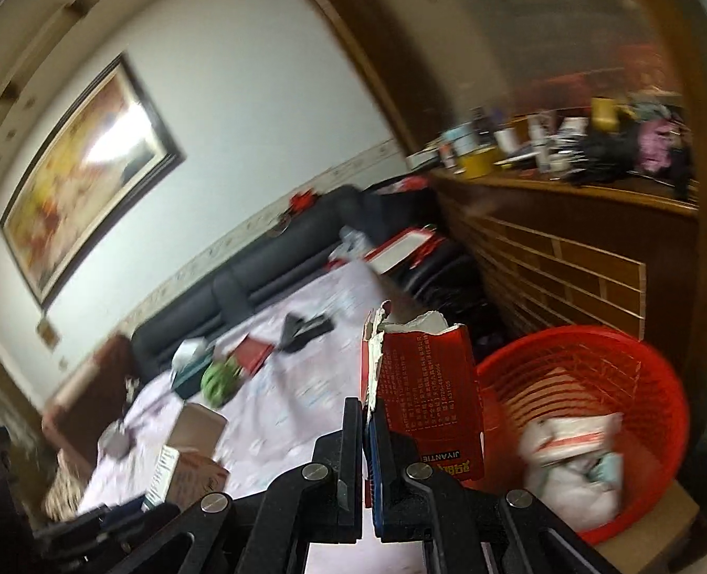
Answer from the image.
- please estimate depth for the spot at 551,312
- The camera is 67 cm from the spot at 551,312.
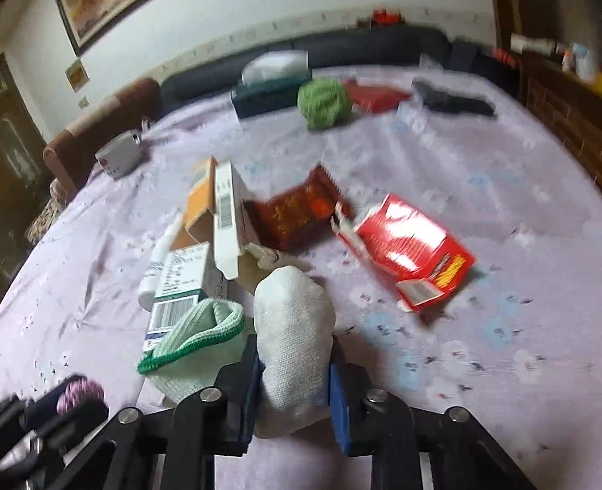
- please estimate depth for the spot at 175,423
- The camera is 6 cm from the spot at 175,423.
